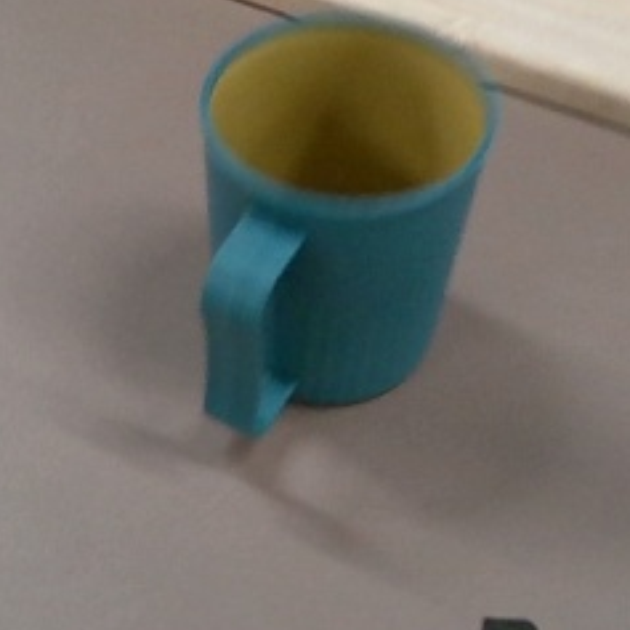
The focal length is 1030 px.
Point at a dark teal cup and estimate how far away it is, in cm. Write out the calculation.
Pixel: (346, 123)
Edges: (347, 16), (352, 402)
Size in pixels = √((352 − 347)² + (402 − 16)²) = 386 px
Actual size ≈ 12.1 cm
Depth = focal length × actual size ÷ size in pixels = 1030 × 12.1 ÷ 386 = 32.3 cm
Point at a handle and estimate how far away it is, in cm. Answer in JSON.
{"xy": [245, 394], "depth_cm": 31.0}
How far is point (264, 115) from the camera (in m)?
0.328
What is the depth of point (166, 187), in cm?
40.2
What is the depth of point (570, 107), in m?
0.431
